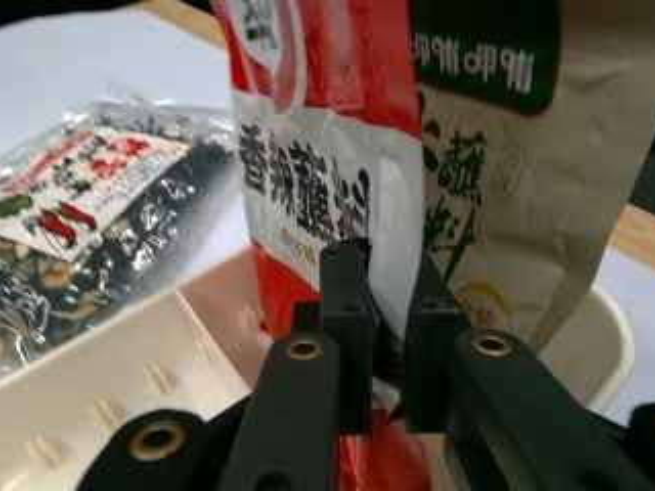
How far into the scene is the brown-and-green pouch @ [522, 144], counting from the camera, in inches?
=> Depth: 5 inches.
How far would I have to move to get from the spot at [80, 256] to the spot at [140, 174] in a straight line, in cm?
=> I'd say 7 centimeters.
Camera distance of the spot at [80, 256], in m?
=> I'd say 0.24 meters.
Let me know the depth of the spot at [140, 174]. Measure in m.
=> The depth is 0.29 meters.
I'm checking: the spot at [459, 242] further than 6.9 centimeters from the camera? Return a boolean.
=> True
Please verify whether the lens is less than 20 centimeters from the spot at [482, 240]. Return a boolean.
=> True
